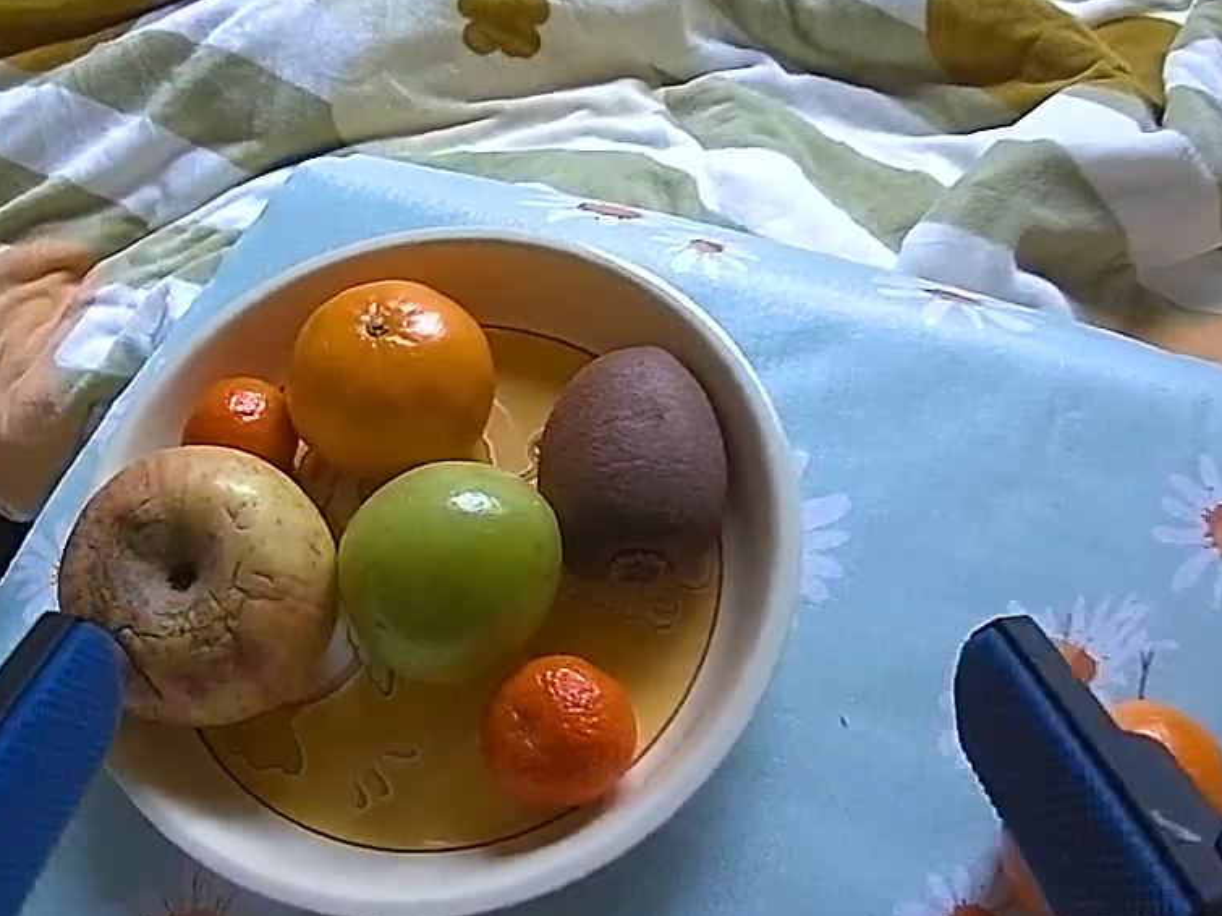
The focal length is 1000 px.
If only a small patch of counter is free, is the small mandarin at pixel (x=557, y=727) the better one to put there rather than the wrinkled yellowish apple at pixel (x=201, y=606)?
Yes
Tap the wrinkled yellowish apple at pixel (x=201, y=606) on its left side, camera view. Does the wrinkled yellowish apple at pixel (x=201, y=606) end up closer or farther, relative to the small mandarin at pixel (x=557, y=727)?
Closer
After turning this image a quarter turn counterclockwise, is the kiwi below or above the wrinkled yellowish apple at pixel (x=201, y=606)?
Above
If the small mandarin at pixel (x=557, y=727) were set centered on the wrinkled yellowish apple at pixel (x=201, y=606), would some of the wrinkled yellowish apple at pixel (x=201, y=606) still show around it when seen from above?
Yes
